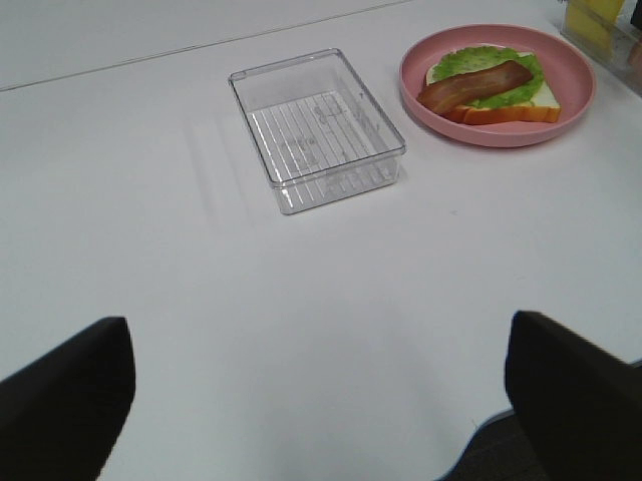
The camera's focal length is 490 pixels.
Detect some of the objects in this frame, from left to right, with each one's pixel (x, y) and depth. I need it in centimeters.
1. clear container: [320, 137], 54.8 cm
2. bacon strip: [440, 97], 53.2 cm
3. green lettuce leaf: [467, 59], 58.0 cm
4. bread slice: [543, 106], 52.3 cm
5. pink plate: [569, 74], 56.6 cm
6. clear container: [604, 30], 58.3 cm

